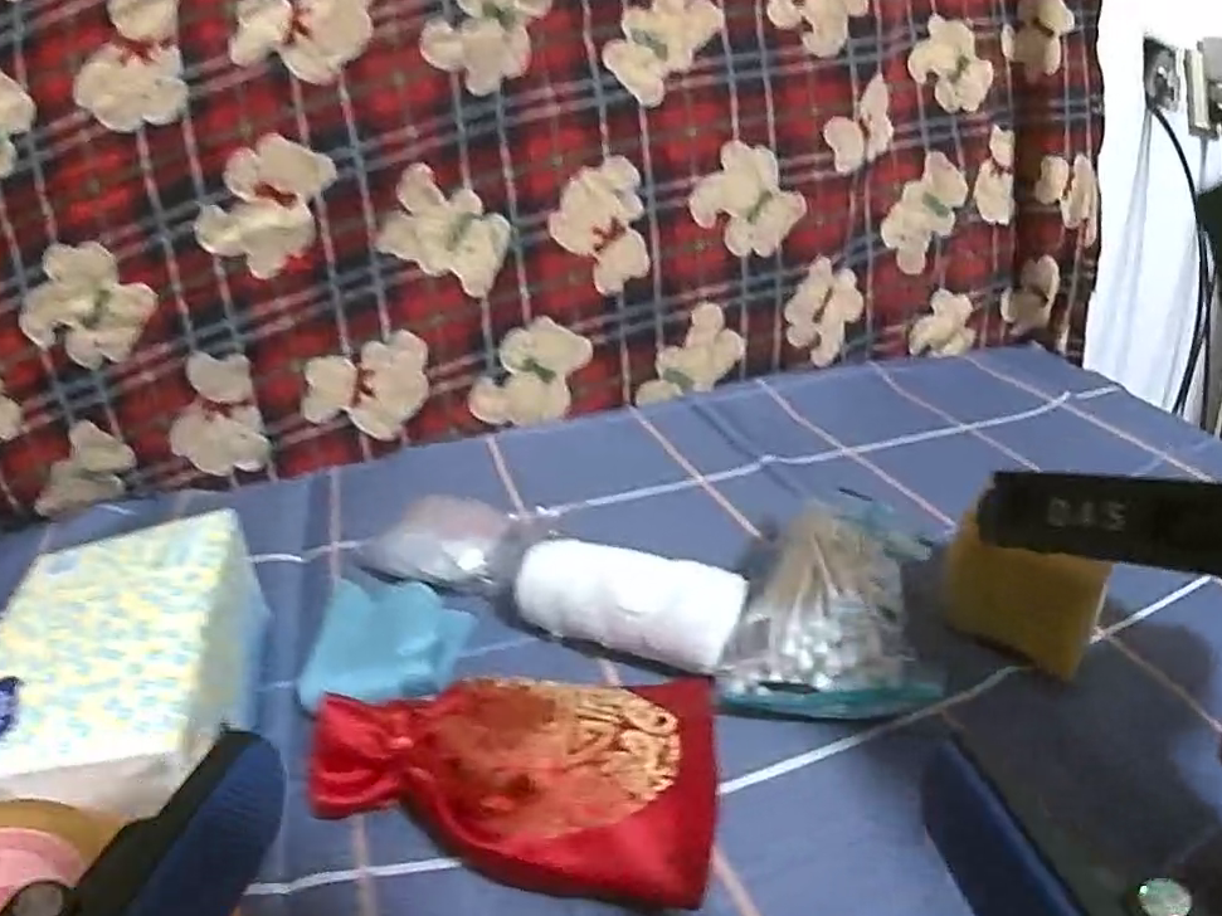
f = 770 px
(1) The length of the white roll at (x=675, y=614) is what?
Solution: 0.078 m.
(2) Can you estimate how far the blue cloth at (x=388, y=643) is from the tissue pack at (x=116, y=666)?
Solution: 0.095 m.
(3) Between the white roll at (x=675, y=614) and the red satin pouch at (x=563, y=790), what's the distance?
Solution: 0.082 m.
